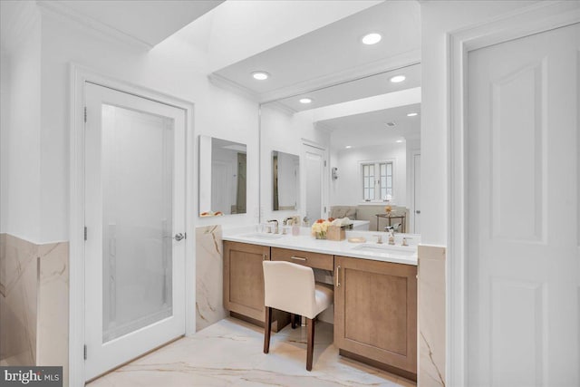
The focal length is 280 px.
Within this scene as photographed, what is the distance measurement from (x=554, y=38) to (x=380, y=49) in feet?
3.36

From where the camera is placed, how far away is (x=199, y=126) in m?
2.56

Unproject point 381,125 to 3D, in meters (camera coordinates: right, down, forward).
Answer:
(0.80, -0.60, 2.48)

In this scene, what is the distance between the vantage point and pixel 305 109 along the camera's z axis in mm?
2951

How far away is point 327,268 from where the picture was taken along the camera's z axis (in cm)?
212

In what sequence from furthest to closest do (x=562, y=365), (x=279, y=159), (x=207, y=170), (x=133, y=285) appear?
1. (x=279, y=159)
2. (x=207, y=170)
3. (x=133, y=285)
4. (x=562, y=365)

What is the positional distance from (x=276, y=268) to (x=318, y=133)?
1493mm

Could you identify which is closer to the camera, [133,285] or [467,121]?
[467,121]

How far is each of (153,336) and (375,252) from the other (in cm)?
186

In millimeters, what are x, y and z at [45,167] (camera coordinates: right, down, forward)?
(-1454, -156, 1670)

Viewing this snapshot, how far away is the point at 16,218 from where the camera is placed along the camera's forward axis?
1984 millimetres

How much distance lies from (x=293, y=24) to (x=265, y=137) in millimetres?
1360

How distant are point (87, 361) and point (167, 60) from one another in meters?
2.27

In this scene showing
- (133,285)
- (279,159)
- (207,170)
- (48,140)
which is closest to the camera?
(48,140)

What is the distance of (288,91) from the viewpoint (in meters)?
2.93

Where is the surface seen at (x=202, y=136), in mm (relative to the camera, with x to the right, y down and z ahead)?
(-801, -523, 2568)

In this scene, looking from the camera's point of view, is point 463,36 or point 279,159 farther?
point 279,159

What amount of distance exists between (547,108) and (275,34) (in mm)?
1728

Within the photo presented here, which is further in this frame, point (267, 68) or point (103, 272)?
point (267, 68)

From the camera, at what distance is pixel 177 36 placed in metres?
2.37

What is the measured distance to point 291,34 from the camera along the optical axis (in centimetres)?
202

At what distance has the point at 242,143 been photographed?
2.99 meters

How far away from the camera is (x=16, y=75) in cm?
201
